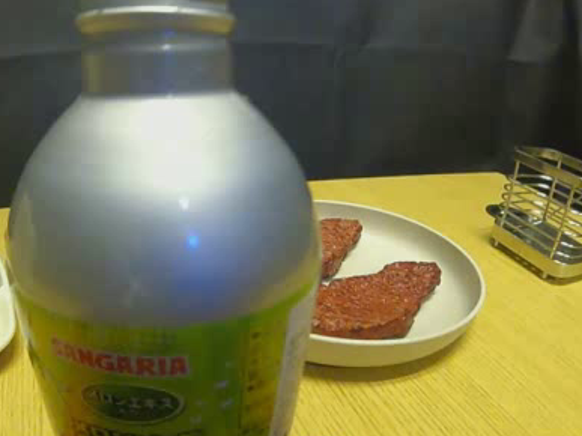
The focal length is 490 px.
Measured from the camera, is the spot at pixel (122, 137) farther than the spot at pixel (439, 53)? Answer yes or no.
No.
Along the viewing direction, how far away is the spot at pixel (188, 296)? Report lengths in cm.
6.5 cm.
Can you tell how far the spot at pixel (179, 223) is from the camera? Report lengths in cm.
6.6 cm.
